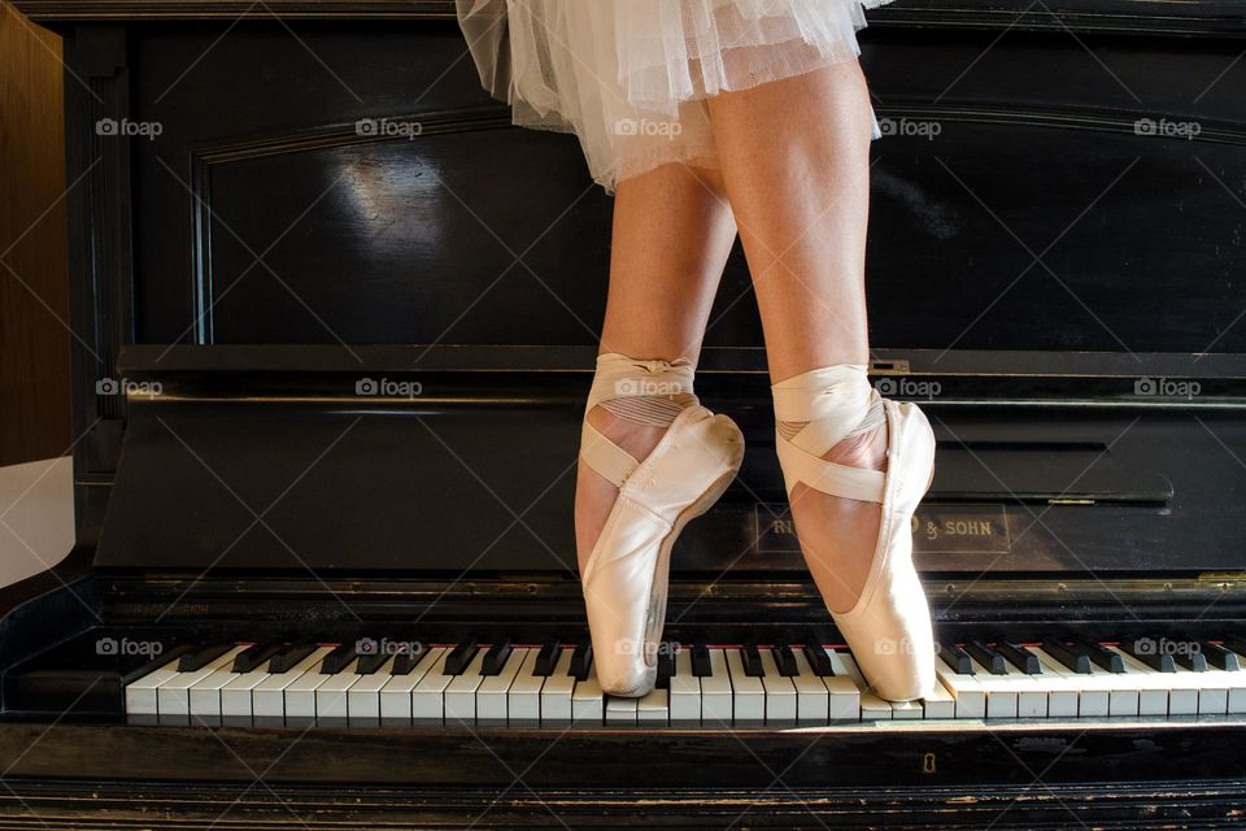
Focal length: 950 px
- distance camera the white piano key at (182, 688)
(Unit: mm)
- The white piano key at (182, 688) sits about 722mm away.
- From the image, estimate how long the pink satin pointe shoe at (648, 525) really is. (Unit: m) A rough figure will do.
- Around 0.26m long.
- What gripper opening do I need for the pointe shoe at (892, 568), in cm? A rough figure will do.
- Close to 8cm.
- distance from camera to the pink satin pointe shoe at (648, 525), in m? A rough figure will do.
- Looks like 0.73m.
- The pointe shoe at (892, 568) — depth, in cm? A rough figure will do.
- The pointe shoe at (892, 568) sits about 67cm away.
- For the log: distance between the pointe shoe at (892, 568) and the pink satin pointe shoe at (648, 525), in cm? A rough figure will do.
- Estimated: 18cm.
